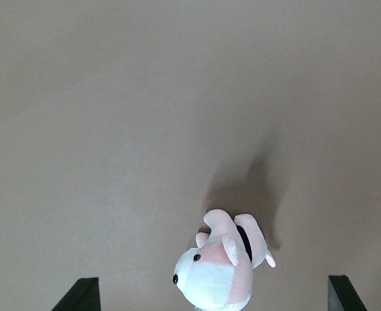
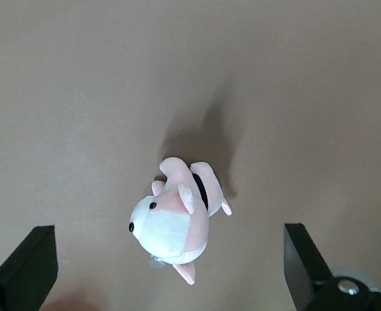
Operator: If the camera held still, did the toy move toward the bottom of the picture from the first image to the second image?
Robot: No.
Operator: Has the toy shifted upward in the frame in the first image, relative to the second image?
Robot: No.
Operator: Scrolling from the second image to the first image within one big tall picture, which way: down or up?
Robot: Up.
